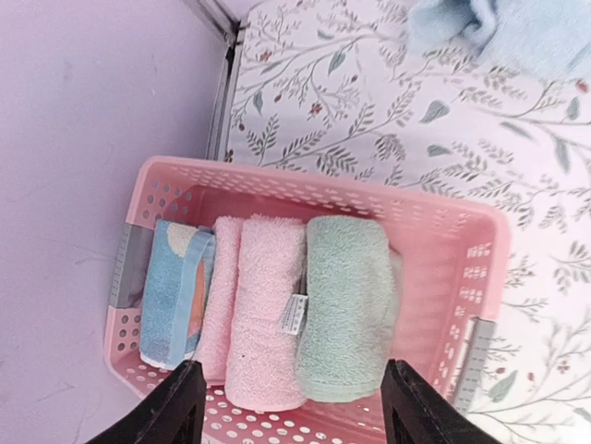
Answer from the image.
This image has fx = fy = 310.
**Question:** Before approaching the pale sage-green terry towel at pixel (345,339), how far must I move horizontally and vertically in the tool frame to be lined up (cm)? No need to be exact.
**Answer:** right: 4, down: 7

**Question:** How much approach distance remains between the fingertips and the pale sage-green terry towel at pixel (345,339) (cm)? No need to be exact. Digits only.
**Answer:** 8

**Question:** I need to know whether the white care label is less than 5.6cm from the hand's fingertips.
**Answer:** no

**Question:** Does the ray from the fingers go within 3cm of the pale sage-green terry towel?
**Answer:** no

